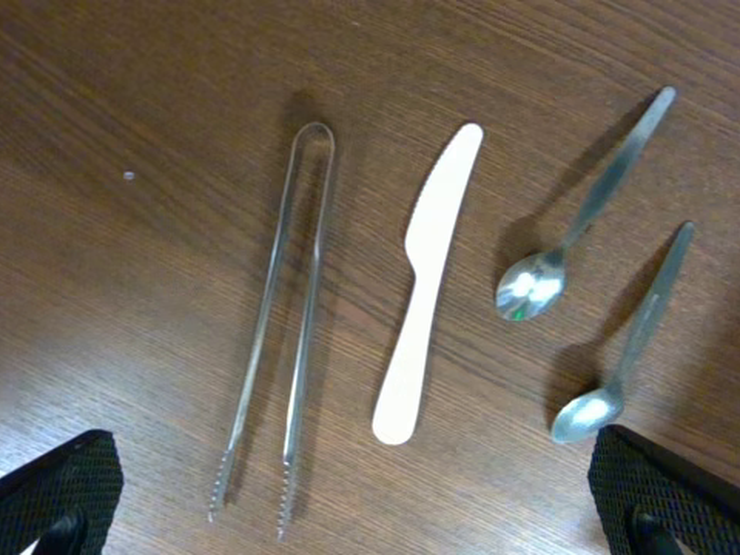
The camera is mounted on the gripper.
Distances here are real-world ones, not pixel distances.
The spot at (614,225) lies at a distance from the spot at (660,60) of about 8.4 centimeters.
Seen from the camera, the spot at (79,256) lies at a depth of 28.0 centimeters.
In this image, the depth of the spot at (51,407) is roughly 29.1 centimeters.
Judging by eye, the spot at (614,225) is 26.0 centimeters from the camera.
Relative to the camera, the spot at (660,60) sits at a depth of 25.0 centimeters.
